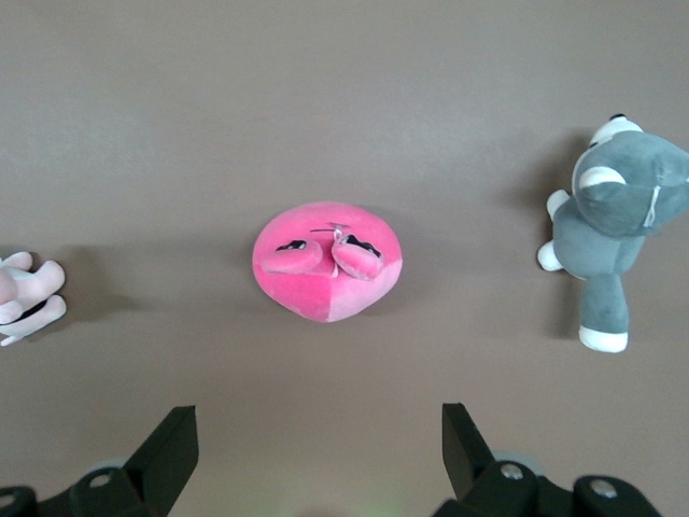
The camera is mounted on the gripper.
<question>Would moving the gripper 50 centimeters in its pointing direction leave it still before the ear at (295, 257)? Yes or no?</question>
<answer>No</answer>
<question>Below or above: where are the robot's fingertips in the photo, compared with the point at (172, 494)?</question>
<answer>Above</answer>
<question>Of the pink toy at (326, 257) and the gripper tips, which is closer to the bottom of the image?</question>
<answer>The gripper tips</answer>
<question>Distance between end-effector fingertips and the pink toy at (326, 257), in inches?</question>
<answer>11.6</answer>
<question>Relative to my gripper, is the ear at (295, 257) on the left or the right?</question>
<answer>left</answer>
